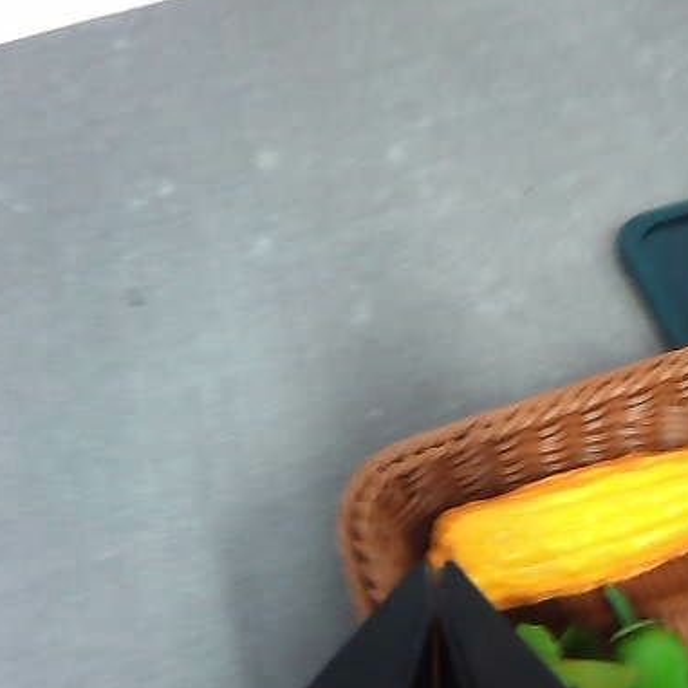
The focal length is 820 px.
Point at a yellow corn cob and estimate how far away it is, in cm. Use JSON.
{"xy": [593, 526], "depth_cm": 31.8}
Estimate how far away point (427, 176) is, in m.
0.515
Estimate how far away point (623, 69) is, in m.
0.559
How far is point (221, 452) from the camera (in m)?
0.416
